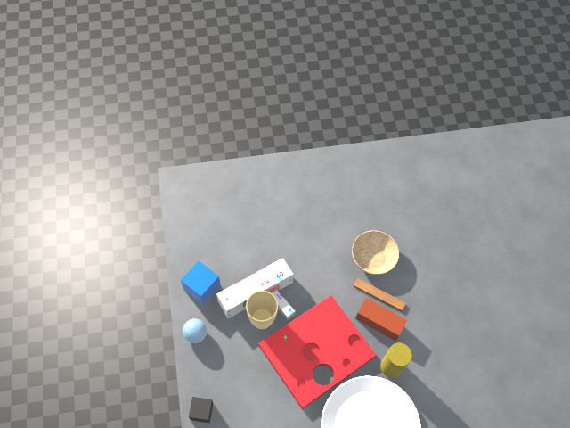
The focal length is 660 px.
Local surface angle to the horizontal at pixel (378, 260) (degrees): 1°
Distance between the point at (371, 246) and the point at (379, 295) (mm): 95 mm
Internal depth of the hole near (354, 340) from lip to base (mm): 6 mm
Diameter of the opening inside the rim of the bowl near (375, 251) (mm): 80 mm
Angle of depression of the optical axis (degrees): 63°
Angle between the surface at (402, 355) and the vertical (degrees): 90°
